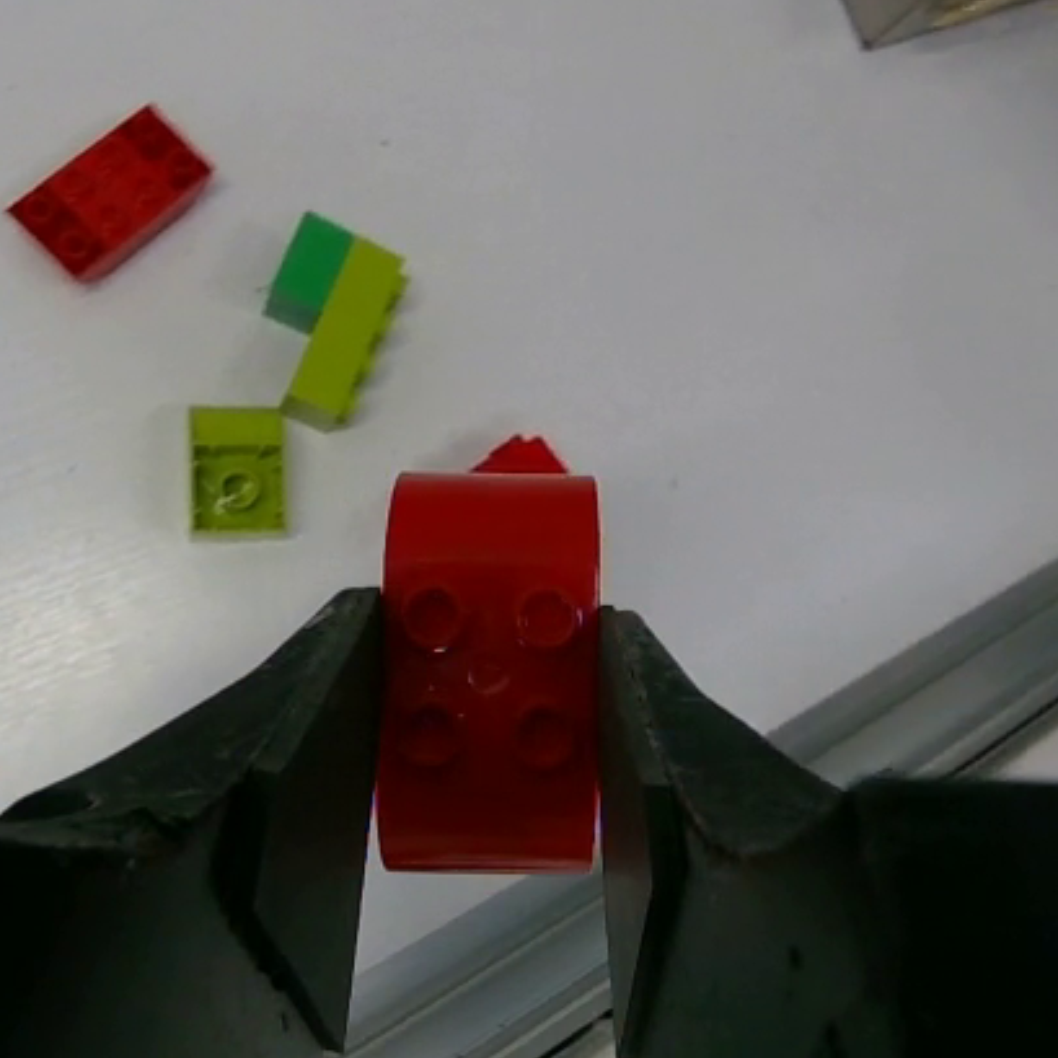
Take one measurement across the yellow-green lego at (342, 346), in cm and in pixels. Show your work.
True span ≈ 6.7 cm
Edges: (310, 422), (385, 248)
Span in pixels = √((385 - 310)² + (422 - 248)²) = 189 px
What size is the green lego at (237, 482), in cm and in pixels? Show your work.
True span ≈ 4.2 cm
Edges: (236, 408), (239, 533)
Span in pixels = √((239 - 236)² + (533 - 408)²) = 125 px
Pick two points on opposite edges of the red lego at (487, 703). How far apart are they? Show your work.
True span ≈ 5.9 cm
Edges: (485, 871), (490, 475)
Span in pixels = √((490 - 485)² + (871 - 475)²) = 396 px
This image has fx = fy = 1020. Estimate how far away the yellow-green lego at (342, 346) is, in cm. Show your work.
Depth = focal length · true span / span in pixels = 1020 · 6.7 / 189 = 36.2 cm
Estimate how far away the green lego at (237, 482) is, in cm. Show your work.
Depth = focal length · true span / span in pixels = 1020 · 4.2 / 125 = 34.3 cm
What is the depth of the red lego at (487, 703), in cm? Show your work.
Depth = focal length · true span / span in pixels = 1020 · 5.9 / 396 = 15.2 cm
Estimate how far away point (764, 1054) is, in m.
0.056
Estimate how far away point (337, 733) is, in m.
0.108
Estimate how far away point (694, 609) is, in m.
0.416
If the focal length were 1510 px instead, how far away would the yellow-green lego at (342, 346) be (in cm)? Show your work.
Depth = focal length · true span / span in pixels = 1510 · 6.7 / 189 = 53.5 cm
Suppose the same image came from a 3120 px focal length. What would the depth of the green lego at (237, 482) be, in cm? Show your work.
Depth = focal length · true span / span in pixels = 3120 · 4.2 / 125 = 104.8 cm
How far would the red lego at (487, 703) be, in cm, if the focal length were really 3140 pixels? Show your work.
Depth = focal length · true span / span in pixels = 3140 · 5.9 / 396 = 46.8 cm
